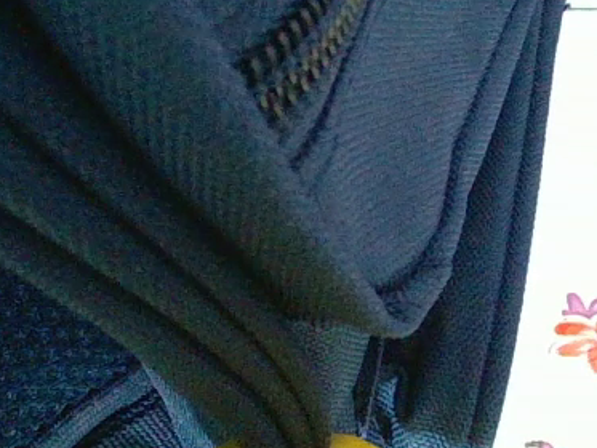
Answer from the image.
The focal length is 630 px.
i need the depth for the surface at (551, 388)
Give it in cm. Reply in plain English. -> Estimated at 66.2cm.
What's the distance from my viewpoint to the surface at (72, 44) in cm? Reply in plain English. -> Roughly 6.1cm from the viewpoint.
Does the surface at (520, 362) appear deeper in the image than the surface at (250, 188)? -> Yep.
